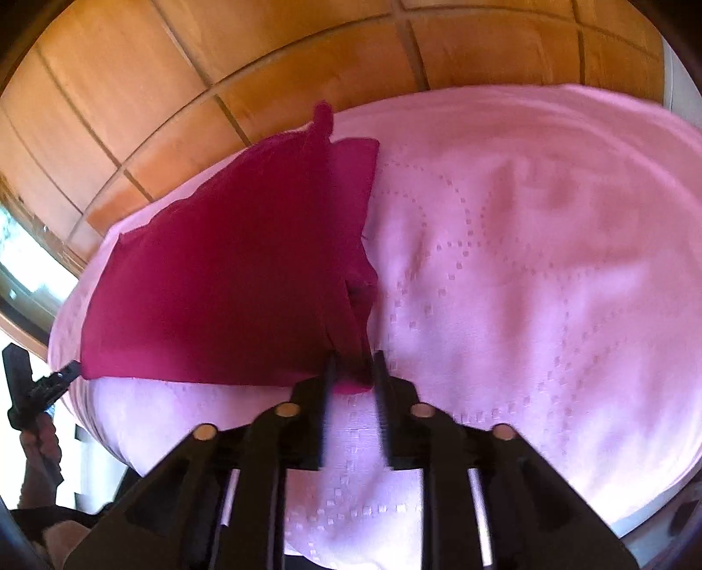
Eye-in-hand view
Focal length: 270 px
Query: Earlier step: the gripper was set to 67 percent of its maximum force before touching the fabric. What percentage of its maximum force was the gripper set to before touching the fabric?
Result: 67 percent
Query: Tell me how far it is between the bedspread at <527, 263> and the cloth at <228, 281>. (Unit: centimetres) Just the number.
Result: 20.1
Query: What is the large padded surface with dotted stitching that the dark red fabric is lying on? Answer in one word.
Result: Bed
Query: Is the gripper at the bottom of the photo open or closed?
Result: The gripper is slightly open.
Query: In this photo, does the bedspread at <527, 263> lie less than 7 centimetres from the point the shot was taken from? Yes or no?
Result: No
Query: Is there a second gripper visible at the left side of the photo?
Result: Yes, there is.
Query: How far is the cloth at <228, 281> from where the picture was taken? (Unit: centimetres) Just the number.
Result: 17.3
